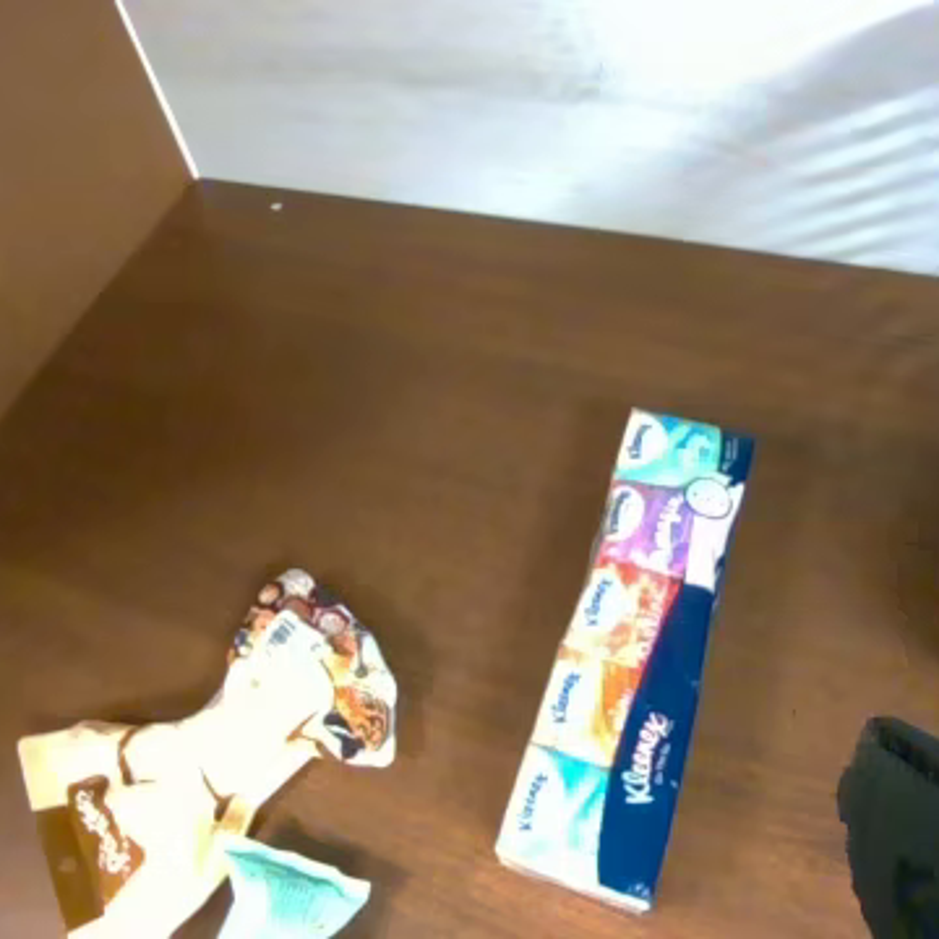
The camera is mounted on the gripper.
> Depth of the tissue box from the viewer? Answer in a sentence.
The camera sees the tissue box at a depth of 40.2 cm.
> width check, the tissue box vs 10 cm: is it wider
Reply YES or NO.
NO.
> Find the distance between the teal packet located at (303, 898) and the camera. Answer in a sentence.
In this image, the depth of the teal packet located at (303, 898) is roughly 42.5 cm.
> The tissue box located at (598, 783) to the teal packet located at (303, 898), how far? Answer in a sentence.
Going straight from the tissue box located at (598, 783) to the teal packet located at (303, 898) covers 16.0 cm.
